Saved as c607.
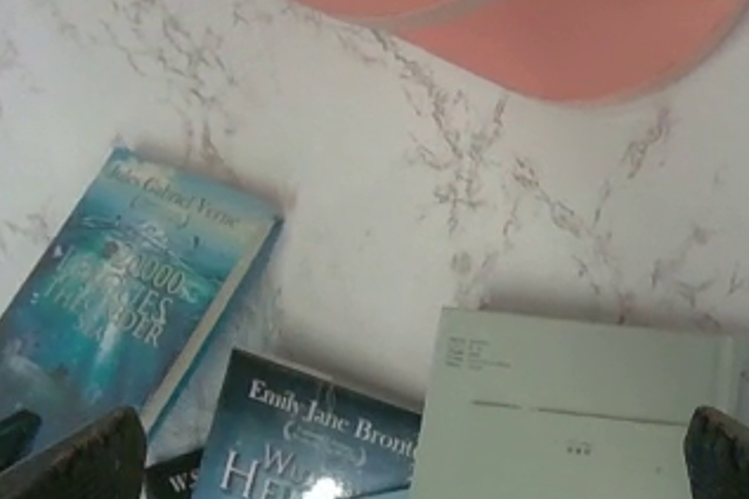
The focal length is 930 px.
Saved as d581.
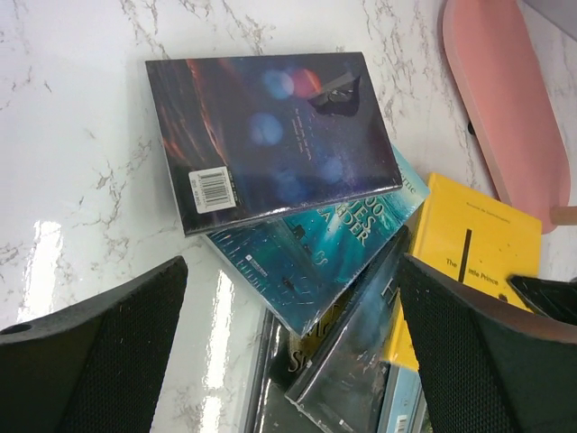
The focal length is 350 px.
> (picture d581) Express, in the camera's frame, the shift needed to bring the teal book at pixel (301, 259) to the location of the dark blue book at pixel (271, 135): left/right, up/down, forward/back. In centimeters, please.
left by 2.7 centimeters, up by 11.2 centimeters and back by 1.4 centimeters
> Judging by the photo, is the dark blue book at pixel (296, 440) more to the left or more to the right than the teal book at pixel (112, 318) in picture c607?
right
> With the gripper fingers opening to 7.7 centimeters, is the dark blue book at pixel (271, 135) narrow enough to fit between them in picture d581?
no
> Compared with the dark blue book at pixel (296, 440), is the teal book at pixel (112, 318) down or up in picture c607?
up
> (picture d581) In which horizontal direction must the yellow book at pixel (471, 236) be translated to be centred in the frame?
left
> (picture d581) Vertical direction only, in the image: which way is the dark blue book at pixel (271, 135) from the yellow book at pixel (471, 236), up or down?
up
